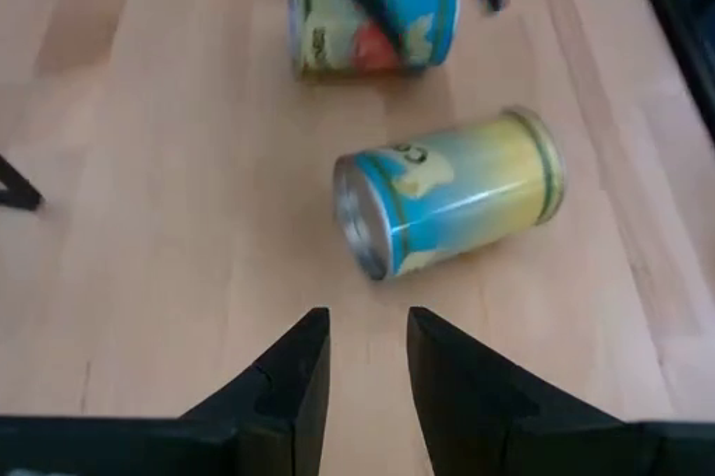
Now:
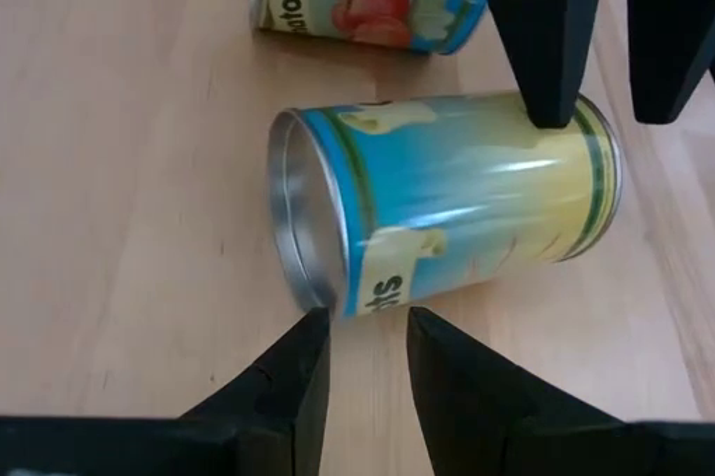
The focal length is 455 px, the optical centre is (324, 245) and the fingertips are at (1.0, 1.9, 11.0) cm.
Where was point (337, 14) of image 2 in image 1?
[351, 60]
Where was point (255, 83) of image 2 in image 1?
[303, 113]
